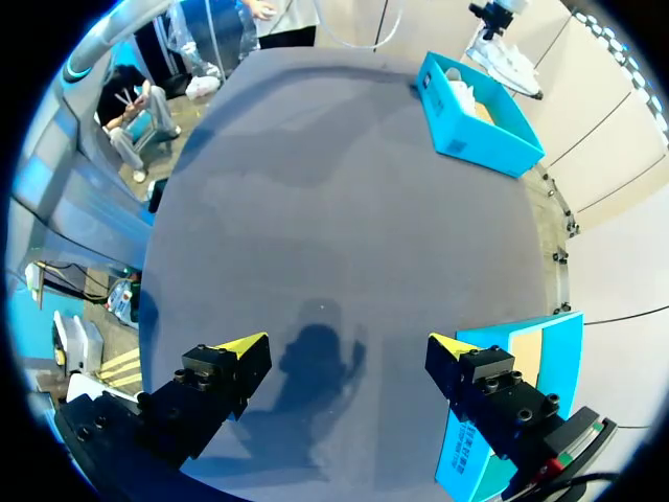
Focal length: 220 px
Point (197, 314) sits 316 millimeters from the camera.
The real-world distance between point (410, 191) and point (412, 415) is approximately 435 millimeters.
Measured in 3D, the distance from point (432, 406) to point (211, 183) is 623 millimeters.
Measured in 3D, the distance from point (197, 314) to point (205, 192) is 244 millimeters.
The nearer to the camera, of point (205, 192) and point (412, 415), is point (412, 415).
